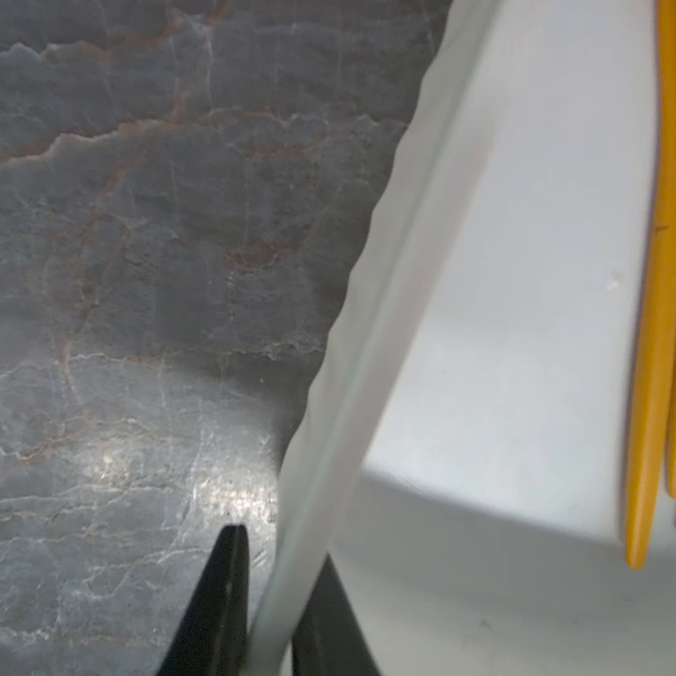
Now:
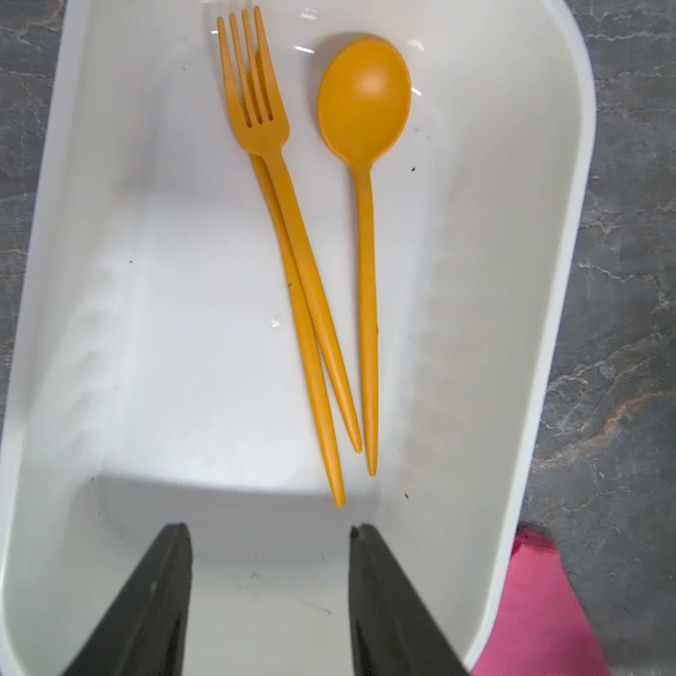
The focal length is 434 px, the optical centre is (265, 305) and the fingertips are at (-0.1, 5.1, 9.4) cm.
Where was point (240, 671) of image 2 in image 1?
out of view
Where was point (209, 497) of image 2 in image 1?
[445, 512]
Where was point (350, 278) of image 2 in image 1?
out of view
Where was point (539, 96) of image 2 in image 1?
out of view
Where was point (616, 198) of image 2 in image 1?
out of view
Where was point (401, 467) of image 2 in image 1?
out of view
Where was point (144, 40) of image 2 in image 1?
out of view
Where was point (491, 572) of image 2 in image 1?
out of view
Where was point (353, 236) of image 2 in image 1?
out of view
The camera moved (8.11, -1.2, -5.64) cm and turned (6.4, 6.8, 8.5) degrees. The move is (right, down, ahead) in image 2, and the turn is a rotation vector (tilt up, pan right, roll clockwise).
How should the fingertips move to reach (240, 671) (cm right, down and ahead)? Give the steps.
In image 1: out of view, so can't triangulate
Depth by eye ≈ 15.7 cm
Right of the camera ≈ -0.9 cm
Down from the camera ≈ 12.4 cm
From the fingertips = (right, down, depth) - fingertips = (-0.9, 12.4, 15.7) - (-0.1, 5.1, 9.4) = (-0.8, 7.3, 6.3) cm
Is that point where the fingertips would close? no
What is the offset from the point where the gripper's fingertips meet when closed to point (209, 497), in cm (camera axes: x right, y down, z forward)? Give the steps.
In image 1: (445, 512)
Lens distortion: small
Corrected for the turn = (445, 512) rotated by (-6.4, -6.8, -8.5) degrees = (428, 537)
Parallax in x = 428 - 209 = 219 px
Pixels from centre = 428 - 265 = 163 px
Depth = (focal length · move right - pixels from centre · move ahead) / parallax = (434 · 8.11 - 163 · (-5.64)) / 219 = (3519.74 - (-919.32)) / 219 = 4439.06 / 219 = 20.3 cm
Right of the camera ≈ -2.6 cm
Down from the camera ≈ 8.4 cm
From the fingertips = (right, down, depth) - fingertips = (-2.6, 8.4, 20.3) - (-0.1, 5.1, 9.4) = (-2.5, 3.3, 10.9) cm
Is that point where the fingertips would close? no
